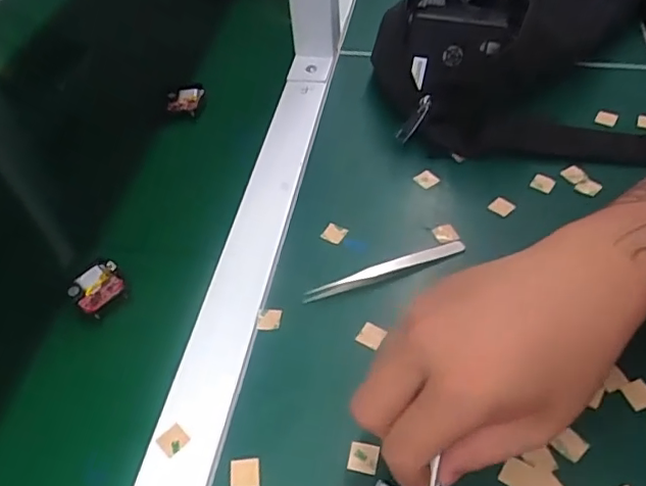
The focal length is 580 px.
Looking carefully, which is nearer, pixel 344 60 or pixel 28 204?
pixel 344 60

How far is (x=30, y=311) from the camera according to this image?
39.92 inches

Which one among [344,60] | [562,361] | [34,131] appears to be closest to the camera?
[562,361]

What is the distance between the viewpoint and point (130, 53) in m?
1.294

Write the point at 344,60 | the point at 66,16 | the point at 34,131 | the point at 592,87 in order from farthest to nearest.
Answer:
the point at 34,131
the point at 66,16
the point at 344,60
the point at 592,87

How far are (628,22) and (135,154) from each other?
1242 millimetres

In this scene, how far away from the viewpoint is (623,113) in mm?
500

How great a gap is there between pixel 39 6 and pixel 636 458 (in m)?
1.304

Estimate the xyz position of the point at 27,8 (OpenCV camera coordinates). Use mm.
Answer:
(-612, -485, 1193)

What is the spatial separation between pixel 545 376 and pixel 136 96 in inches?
52.73

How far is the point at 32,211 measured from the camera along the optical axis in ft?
2.989

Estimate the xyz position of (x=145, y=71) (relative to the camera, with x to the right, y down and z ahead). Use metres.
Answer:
(-0.410, -0.395, 1.333)

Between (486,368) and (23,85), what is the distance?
1453 mm

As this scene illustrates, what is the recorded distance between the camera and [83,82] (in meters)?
1.372

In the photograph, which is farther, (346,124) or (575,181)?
(346,124)

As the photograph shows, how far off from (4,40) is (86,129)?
0.289 meters

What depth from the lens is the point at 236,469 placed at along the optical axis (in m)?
0.318

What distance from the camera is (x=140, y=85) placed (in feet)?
4.493

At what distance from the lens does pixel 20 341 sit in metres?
1.022

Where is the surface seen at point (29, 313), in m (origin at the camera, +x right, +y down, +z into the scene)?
(-0.514, 0.124, 1.015)

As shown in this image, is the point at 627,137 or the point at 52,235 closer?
the point at 627,137

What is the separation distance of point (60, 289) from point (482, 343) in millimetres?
935

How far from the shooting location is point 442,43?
0.459 meters
